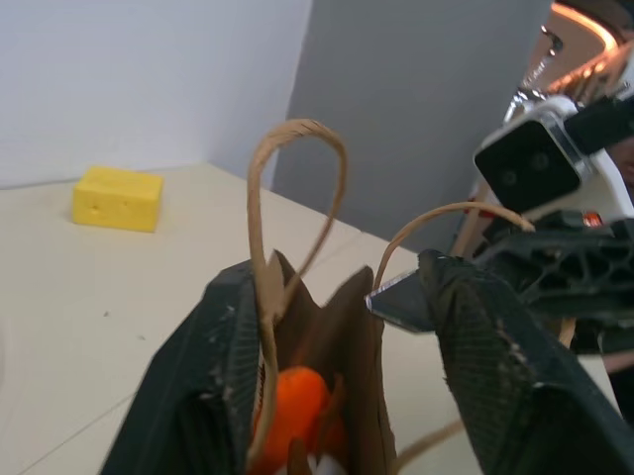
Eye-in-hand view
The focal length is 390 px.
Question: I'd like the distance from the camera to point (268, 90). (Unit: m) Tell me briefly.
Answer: Its depth is about 0.892 m.

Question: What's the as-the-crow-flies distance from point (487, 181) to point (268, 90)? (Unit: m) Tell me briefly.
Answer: My estimate is 0.793 m.

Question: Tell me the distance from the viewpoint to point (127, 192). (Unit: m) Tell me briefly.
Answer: It's roughly 0.485 m from the lens.

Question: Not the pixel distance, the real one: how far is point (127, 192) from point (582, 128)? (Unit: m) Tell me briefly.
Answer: approx 0.475 m

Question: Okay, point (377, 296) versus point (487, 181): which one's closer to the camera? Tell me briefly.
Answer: It looks like point (377, 296) is nearer.

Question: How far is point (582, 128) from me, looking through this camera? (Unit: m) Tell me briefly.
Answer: Approximately 0.164 m.

